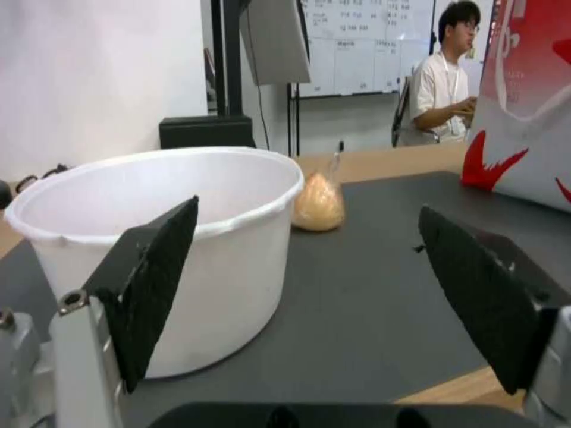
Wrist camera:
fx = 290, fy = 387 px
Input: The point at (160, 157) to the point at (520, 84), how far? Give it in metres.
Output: 0.519 m
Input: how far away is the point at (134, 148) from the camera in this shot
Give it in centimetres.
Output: 71.6 cm
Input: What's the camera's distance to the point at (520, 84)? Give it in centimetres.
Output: 42.9 cm
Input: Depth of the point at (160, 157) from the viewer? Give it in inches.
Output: 14.0 in
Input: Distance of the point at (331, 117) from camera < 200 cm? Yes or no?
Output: no
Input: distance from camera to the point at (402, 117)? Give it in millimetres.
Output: 2249 mm
